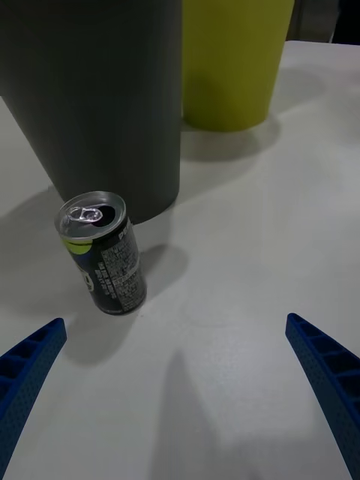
the can camera range	20 centimetres
approx. length of the can	11 centimetres
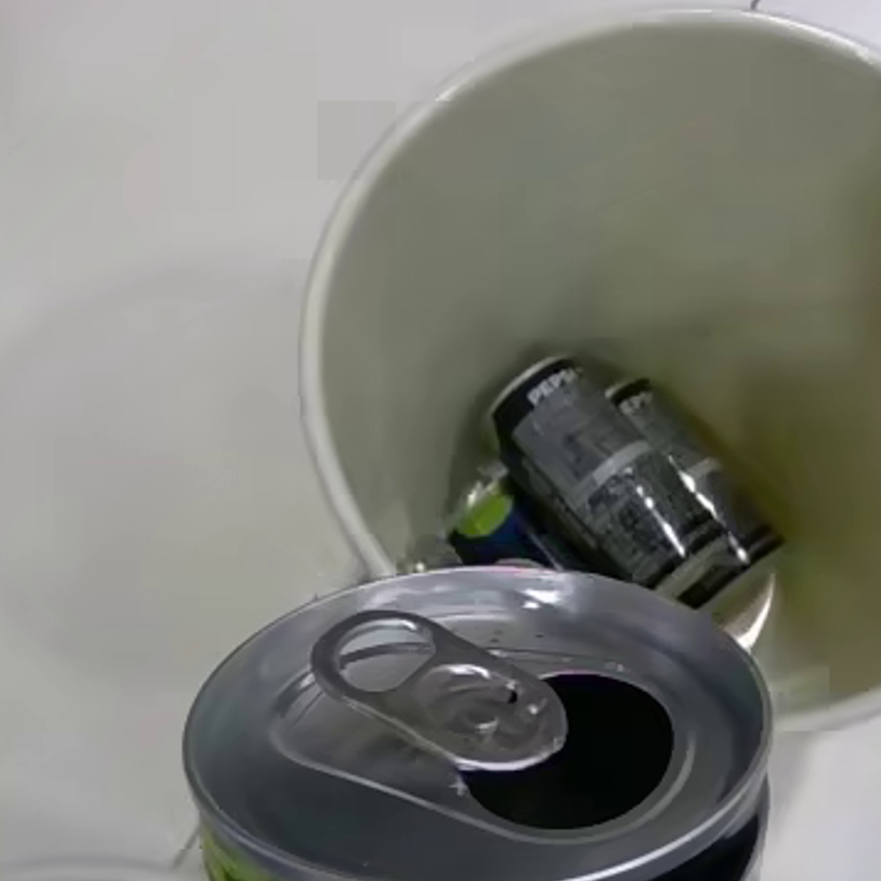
the can located at (557, 434) camera range	39 centimetres
